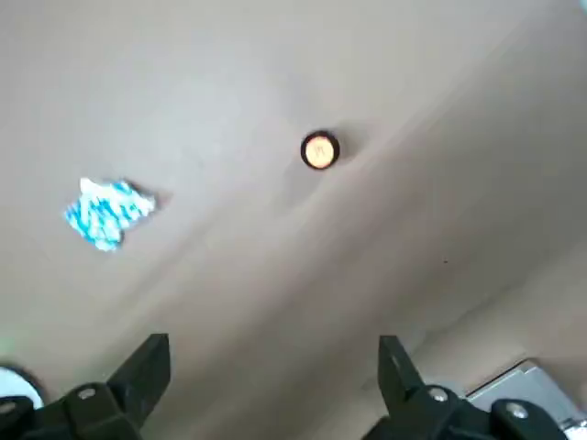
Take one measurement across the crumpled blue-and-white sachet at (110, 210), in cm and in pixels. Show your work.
Real size: about 11.1 cm
Opposite edges: (93, 245), (127, 179)
Size in the image = sqrt((127 - 93)^2 + (245 - 179)^2) = 74 px
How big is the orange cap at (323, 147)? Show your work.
Real size: about 4.4 cm
Opposite edges: (301, 159), (338, 141)
Size in the image = sqrt((338 - 301)^2 + (159 - 141)^2) = 41 px
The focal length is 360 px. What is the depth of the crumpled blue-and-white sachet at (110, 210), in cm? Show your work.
Depth = focal length * real size / size in the image = 360 * 11.1 / 74 = 54.0 cm
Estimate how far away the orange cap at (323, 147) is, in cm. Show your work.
Depth = focal length * real size / size in the image = 360 * 4.4 / 41 = 38.6 cm
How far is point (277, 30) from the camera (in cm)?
43.0
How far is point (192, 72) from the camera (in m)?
0.451
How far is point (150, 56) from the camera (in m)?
0.449
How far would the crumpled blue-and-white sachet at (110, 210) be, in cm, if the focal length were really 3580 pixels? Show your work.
Depth = focal length * real size / size in the image = 3580 * 11.1 / 74 = 537.0 cm
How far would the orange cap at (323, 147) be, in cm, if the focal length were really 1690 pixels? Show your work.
Depth = focal length * real size / size in the image = 1690 * 4.4 / 41 = 181.4 cm
